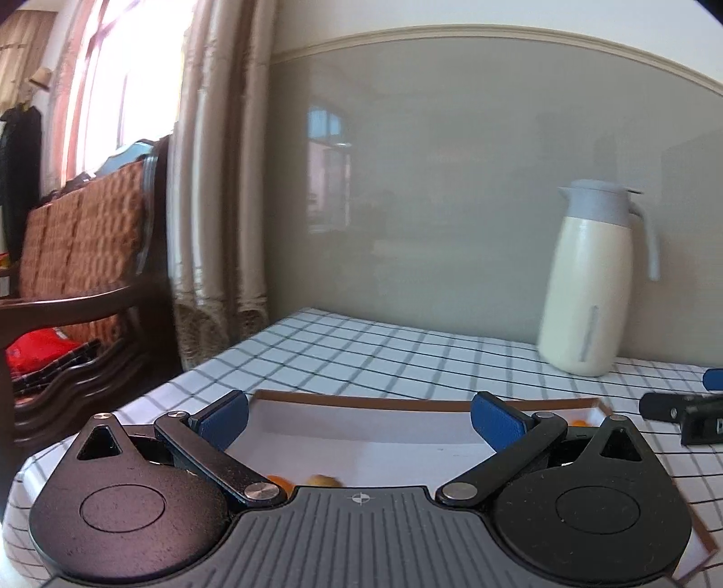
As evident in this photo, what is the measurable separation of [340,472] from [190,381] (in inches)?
9.13

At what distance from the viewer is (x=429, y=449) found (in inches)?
10.97

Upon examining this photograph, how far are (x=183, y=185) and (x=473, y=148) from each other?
53.0 centimetres

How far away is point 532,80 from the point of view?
420mm

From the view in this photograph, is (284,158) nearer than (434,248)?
No

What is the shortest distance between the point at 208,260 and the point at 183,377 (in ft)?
0.921

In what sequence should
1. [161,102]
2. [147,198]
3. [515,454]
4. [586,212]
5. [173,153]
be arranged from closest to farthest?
[515,454] → [586,212] → [173,153] → [147,198] → [161,102]

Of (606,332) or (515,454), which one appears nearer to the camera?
(515,454)

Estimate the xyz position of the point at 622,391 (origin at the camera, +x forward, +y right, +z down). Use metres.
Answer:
(0.361, 0.366, 0.108)

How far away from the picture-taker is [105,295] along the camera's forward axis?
0.505 meters

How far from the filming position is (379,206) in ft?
1.923

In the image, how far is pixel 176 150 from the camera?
1.761ft

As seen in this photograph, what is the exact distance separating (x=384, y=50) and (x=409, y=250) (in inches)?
15.72

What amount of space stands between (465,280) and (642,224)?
31.9cm

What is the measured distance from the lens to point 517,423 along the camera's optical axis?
0.321ft

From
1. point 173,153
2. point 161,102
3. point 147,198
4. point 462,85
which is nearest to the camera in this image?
point 462,85

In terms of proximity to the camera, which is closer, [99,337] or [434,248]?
[434,248]

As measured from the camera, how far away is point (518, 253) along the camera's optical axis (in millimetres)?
514

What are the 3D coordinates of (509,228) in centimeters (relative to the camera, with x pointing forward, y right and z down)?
(51.0, 24.4, -14.0)

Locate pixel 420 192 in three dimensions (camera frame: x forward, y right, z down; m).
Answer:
(0.552, 0.101, -0.210)

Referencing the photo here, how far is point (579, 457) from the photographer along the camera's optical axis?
65 mm

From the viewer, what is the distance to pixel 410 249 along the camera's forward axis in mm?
585

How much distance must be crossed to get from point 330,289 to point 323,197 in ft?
0.591
